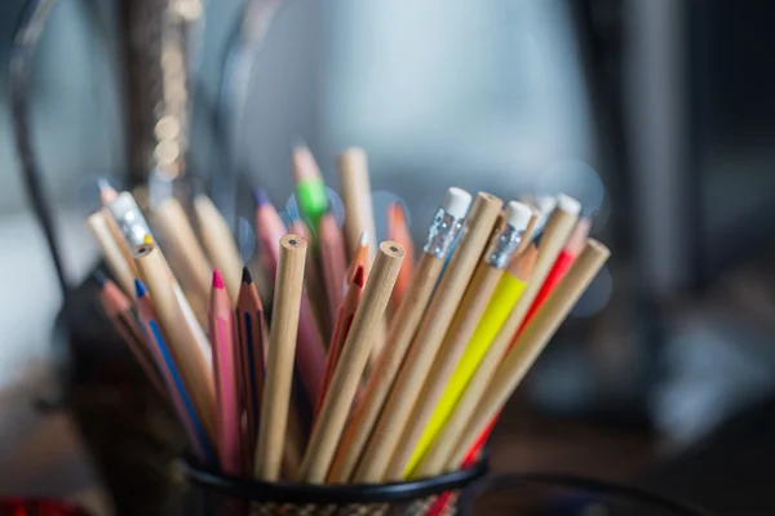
Not the length, the width: how wide is the wooden pencil at [401, 333]?
=> 0.7 cm
Before I do anything, I need to know how wide the pink pencil at [226, 379] is.
=> 0.6 cm
need distance the pink pencil at [226, 379] to the red pencil at [539, 301]
=> 9.3 cm
